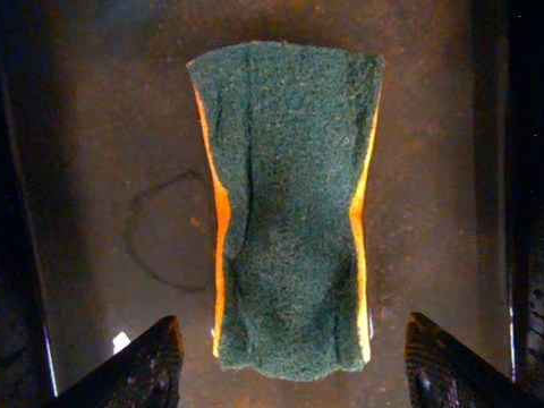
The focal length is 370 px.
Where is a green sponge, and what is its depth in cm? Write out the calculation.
Position in the image: (288, 95)
Edge pixels: (271, 376), (286, 44)
Apparent size = √((286 - 271)² + (376 - 44)²) = 332 px
Actual size ≈ 9.3 cm
Distance = focal length × actual size / apparent size = 370 × 9.3 / 332 = 10.4 cm
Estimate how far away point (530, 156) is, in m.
0.11
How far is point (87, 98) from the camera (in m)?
0.13
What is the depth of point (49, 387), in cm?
13.7
